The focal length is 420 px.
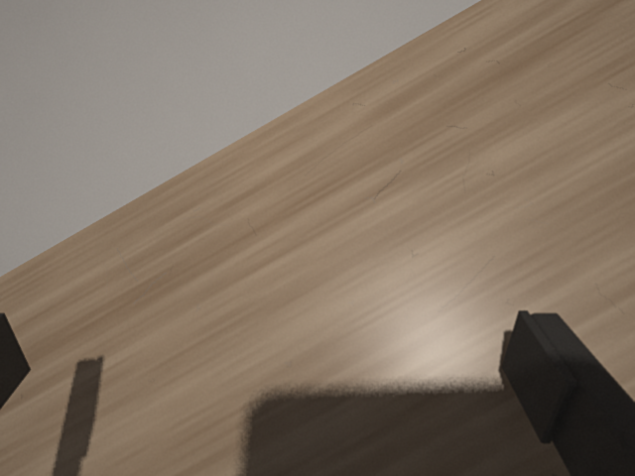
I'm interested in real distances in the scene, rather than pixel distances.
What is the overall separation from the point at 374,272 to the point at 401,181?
0.086 ft

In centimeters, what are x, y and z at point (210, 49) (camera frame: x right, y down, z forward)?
(-3.9, -6.9, 15.2)

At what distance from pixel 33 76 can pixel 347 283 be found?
0.517 feet

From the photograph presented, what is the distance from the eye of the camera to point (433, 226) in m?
0.11

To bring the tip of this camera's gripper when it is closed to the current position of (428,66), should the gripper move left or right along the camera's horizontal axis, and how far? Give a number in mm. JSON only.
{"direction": "right", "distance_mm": 44}

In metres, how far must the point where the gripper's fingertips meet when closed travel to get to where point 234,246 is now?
0.04

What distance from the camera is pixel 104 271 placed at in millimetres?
125

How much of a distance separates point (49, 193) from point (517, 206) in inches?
5.83

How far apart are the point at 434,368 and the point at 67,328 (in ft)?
0.33

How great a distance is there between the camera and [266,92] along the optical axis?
0.14 m

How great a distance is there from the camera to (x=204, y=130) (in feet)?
0.46

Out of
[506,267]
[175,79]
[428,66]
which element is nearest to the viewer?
[506,267]

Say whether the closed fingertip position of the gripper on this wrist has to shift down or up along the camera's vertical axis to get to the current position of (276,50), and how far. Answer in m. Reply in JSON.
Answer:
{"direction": "up", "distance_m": 0.086}

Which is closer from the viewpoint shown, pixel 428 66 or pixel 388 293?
pixel 388 293

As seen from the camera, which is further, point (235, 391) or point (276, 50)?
point (276, 50)

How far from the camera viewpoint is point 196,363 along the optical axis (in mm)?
108

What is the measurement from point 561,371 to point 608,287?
1.48 inches

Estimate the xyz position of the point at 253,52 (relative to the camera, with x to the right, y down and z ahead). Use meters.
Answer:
(-0.022, -0.065, 0.147)

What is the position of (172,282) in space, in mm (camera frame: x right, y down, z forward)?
(-41, 13, 119)

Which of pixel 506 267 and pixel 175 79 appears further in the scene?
pixel 175 79

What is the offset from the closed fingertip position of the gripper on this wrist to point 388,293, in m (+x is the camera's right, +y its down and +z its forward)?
(0.028, -0.007, 0.019)

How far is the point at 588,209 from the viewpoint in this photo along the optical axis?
3.95 inches

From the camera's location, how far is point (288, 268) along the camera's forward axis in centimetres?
11.2

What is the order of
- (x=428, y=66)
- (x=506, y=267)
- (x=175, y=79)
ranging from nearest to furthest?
(x=506, y=267) < (x=428, y=66) < (x=175, y=79)

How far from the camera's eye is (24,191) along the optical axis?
14.8cm

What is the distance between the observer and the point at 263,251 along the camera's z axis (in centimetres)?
11.6

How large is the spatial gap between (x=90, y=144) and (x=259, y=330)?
9.6cm
